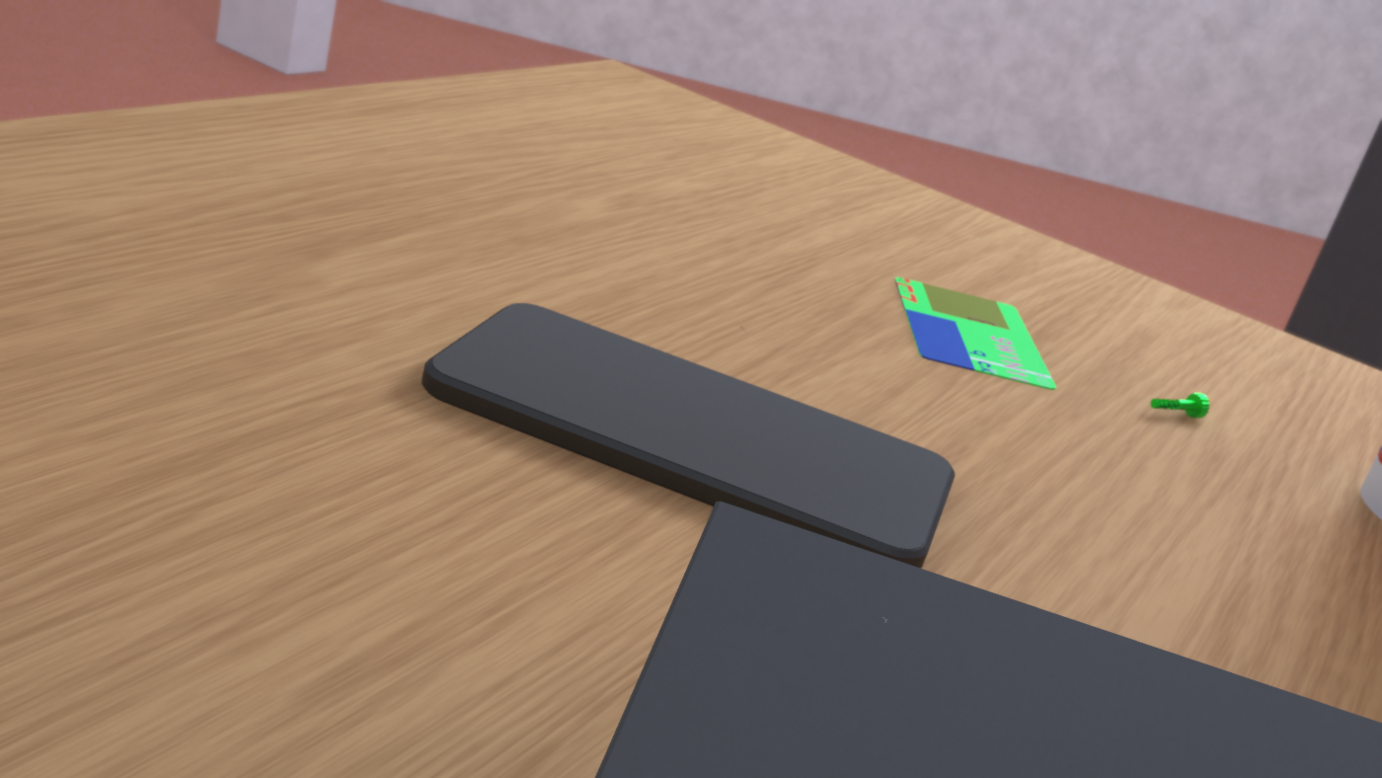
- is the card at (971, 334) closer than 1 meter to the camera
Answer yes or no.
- yes
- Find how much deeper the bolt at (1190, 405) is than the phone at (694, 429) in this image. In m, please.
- approximately 0.136 meters
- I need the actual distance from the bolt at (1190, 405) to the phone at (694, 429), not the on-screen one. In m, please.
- approximately 0.233 meters
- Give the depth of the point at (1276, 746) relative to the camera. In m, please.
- approximately 0.250 meters
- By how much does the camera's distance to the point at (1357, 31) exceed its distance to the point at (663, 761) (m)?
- approximately 3.604 meters
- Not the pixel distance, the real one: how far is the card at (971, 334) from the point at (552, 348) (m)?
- approximately 0.204 meters
